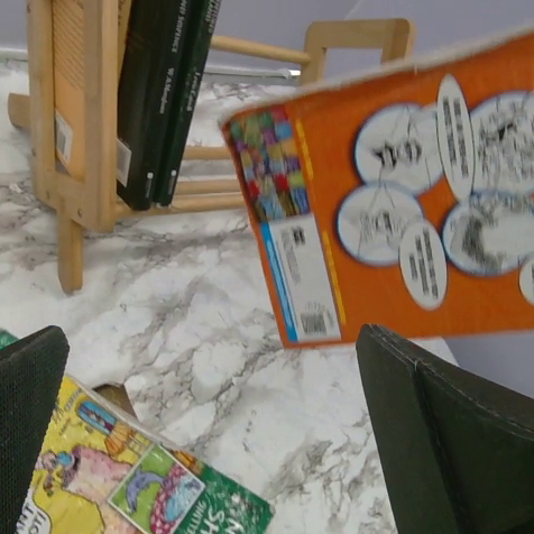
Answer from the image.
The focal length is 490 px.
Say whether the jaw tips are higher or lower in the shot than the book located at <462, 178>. lower
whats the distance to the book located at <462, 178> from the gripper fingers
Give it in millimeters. roughly 130 millimeters
